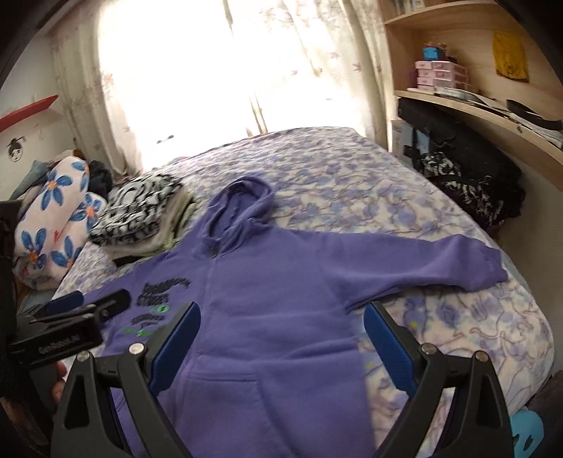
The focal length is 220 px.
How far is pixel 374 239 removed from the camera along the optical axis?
42.3 centimetres

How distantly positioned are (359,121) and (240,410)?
4.725 ft

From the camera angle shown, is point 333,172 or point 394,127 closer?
point 333,172

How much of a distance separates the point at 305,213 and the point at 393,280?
30.8 cm

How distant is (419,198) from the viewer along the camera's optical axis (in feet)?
1.568

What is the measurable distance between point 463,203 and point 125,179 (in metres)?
2.022

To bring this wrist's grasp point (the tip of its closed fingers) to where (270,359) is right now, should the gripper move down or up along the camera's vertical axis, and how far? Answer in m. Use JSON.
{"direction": "down", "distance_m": 0.128}

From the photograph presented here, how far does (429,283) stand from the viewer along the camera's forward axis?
27.5 cm

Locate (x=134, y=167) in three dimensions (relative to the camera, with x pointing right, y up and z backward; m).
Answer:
(-1.121, 0.570, -1.275)

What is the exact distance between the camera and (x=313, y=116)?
4.035ft

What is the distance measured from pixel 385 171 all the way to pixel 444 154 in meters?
0.516

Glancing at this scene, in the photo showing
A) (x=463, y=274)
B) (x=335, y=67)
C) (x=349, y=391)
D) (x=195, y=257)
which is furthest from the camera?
(x=335, y=67)

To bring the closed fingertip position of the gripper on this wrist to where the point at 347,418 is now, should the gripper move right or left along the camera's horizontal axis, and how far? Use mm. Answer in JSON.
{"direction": "right", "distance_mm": 72}

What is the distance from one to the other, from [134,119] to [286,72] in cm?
110.8

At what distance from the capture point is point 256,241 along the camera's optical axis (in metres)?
0.495

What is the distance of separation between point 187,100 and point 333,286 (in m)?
1.475

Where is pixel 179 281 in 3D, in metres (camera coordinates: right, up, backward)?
(-0.231, -0.087, -0.443)

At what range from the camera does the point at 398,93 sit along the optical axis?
87.0cm

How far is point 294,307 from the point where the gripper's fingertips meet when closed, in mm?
219

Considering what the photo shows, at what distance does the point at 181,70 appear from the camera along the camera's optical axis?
0.960 meters

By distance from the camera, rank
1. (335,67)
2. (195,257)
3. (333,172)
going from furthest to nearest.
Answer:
(335,67), (333,172), (195,257)

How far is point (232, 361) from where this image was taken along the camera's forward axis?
0.277 m

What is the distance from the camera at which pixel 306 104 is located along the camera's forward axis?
3.858 ft

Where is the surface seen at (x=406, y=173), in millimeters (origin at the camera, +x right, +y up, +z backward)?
(402, 223, -587)

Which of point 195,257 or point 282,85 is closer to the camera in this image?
point 195,257

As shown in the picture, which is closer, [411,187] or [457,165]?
[411,187]

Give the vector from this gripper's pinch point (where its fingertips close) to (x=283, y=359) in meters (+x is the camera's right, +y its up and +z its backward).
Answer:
(0.000, -0.126, -0.138)
